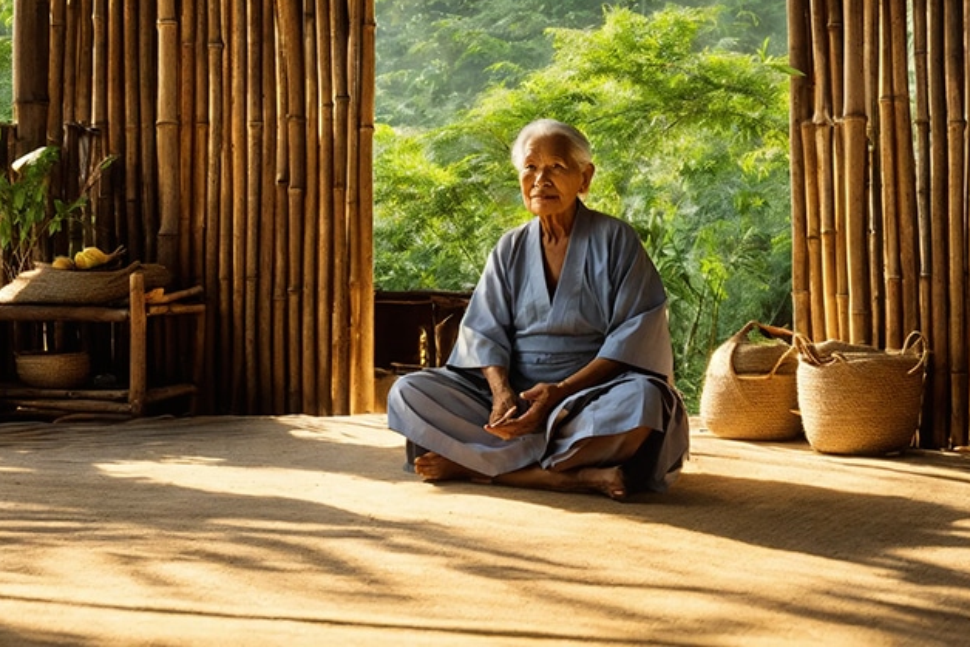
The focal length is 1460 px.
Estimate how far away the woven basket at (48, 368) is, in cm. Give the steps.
Opposite edges: (15, 370), (90, 370)
Actual size ≈ 28.4 cm
Apparent size = 90 - 15 = 75 px
Depth = focal length * actual size / apparent size = 1460 * 28.4 / 75 = 552.9 cm
